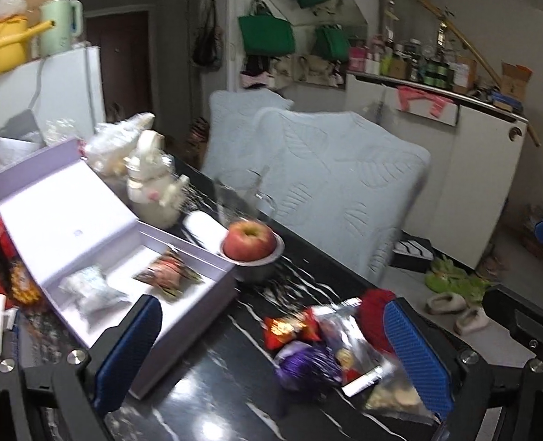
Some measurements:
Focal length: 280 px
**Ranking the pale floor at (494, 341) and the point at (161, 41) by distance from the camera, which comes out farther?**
The point at (161, 41), by depth.

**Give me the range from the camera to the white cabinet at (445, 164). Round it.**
About 132 cm from the camera.

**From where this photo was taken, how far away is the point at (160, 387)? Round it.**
Somewhere near 27 cm.

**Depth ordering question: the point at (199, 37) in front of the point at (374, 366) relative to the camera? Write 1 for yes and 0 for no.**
0

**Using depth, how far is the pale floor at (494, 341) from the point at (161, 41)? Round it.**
I get 438 cm.

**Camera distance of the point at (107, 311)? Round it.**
Maybe 35 cm.

